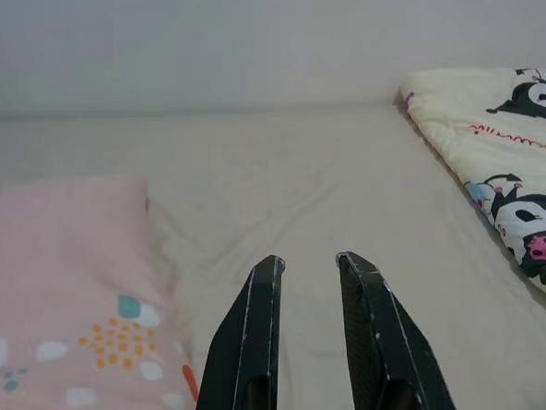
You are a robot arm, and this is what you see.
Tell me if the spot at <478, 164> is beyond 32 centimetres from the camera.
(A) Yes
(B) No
A

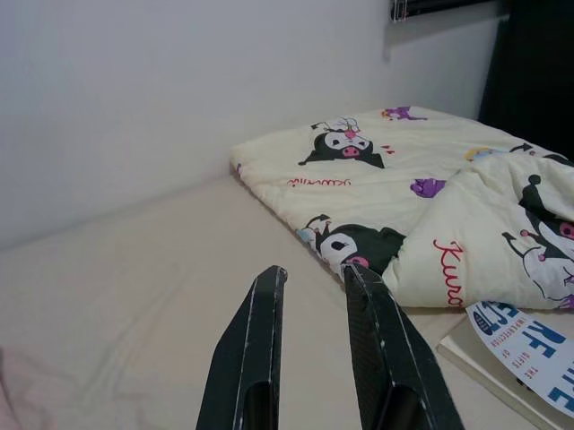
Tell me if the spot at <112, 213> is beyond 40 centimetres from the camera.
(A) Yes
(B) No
A

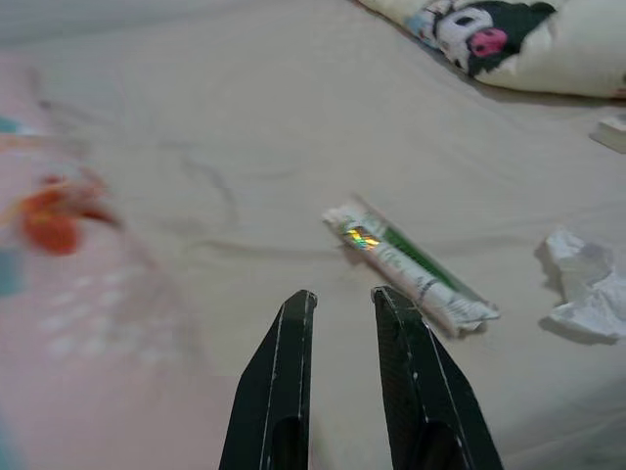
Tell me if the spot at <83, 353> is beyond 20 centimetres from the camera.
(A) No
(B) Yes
A

